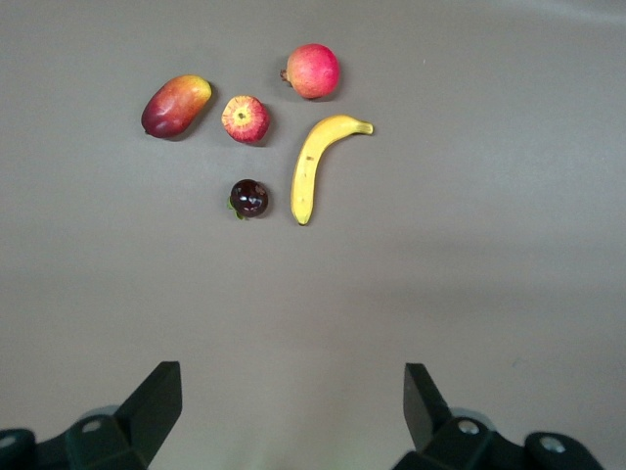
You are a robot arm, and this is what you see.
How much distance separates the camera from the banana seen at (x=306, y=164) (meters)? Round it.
0.59 meters
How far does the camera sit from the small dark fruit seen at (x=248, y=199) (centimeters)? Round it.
59 centimeters
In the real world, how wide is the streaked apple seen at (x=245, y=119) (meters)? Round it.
0.07 meters
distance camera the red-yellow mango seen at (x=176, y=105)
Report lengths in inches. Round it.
22 inches
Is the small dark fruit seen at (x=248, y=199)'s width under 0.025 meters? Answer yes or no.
No
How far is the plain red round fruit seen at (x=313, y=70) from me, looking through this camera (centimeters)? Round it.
54 centimeters
